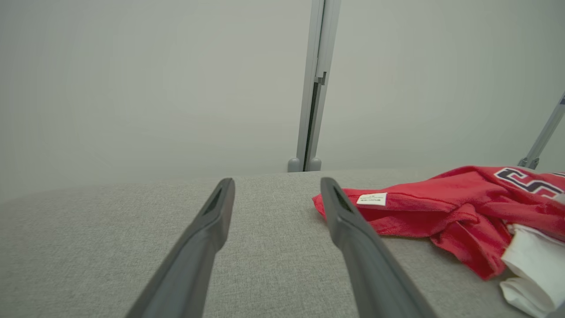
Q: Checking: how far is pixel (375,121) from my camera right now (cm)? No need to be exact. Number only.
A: 70
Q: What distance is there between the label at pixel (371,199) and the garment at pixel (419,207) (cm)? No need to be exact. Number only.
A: 5
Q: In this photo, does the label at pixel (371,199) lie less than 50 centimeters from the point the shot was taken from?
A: yes
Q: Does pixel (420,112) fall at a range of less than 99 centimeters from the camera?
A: yes
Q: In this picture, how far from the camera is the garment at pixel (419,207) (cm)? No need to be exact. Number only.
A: 21
